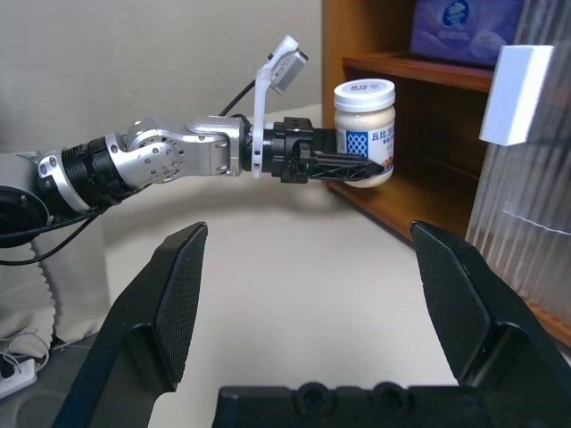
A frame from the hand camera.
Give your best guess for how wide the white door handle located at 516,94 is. 0.028 m
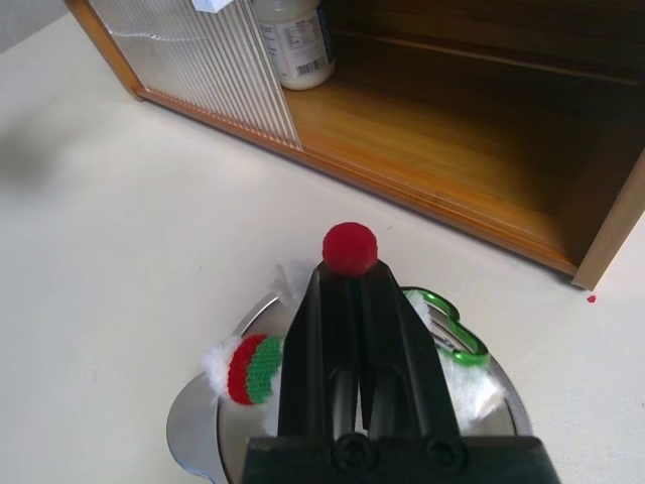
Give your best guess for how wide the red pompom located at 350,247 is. 0.013 m
